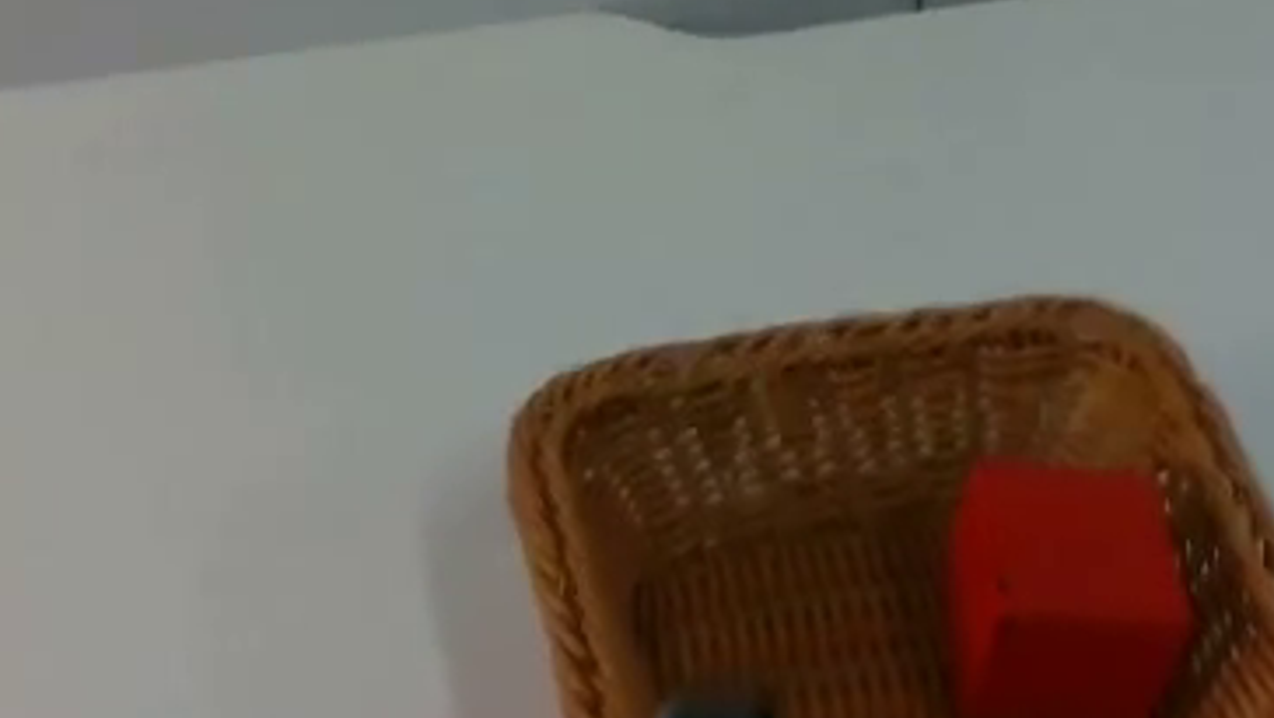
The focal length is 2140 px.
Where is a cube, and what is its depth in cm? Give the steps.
Position in the image: (1065, 590)
Edge pixels: (942, 590), (1197, 611)
Size in pixels = sqrt((1197 - 942)^2 + (611 - 590)^2) = 256 px
Real size: about 6.7 cm
Distance = focal length * real size / size in pixels = 2140 * 6.7 / 256 = 56.0 cm
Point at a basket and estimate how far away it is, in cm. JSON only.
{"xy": [575, 453], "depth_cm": 56.5}
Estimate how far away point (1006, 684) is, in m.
0.542
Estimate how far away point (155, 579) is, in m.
0.598
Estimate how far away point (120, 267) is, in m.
0.689
